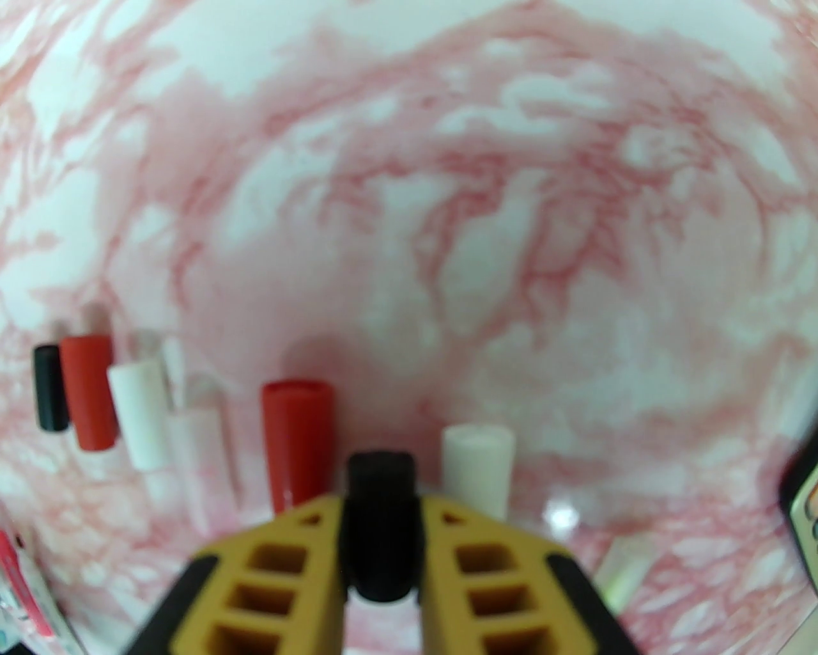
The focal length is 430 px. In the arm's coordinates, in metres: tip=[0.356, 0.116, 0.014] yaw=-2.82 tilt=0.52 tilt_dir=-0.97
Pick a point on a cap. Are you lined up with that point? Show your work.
Cap: pixel (381, 531)
Spot straight below the gripper: (393, 520)
Error right in the picture ≈ -0.001 m
Error up in the picture ≈ 0.003 m
Picture right, in the arm's axes = (cos(yaw), sin(yaw)) = (cos(-2.82), sin(-2.82)) = (-0.949, -0.316)
Picture up, in the arm's axes = (-sin(yaw), cos(yaw)) = (0.316, -0.949)
Move = error right × picture right + error up × picture up = -0.001 × (-0.949, -0.316) + 0.003 × (0.316, -0.949) = (0.002, -0.003) m
New position = tip + move = (0.356, 0.116) + (0.002, -0.003) = (0.358, 0.113) m
Length of the move = √(0.002² + (-0.003)²) = 0.004 m
Lined up (within 0.02 m)? 0.004 < 0.02, so yes
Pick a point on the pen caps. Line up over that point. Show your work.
Pen caps: pixel (89, 391)
Spot straight below the gripper: (393, 520)
Error right in the picture ≈ -0.096 m
Error up in the picture ≈ 0.025 m
Picture right, in the arm's axes = (cos(yaw), sin(yaw)) = (cos(-2.82), sin(-2.82)) = (-0.949, -0.316)
Picture up, in the arm's axes = (-sin(yaw), cos(yaw)) = (0.316, -0.949)
Move = error right × picture right + error up × picture up = -0.096 × (-0.949, -0.316) + 0.025 × (0.316, -0.949) = (0.099, 0.007) m
New position = tip + move = (0.356, 0.116) + (0.099, 0.007) = (0.455, 0.123) m
Length of the move = √(0.099² + 0.007²) = 0.099 m
Lined up before moving (within 0.02 m)? 0.099 ≥ 0.02, so no
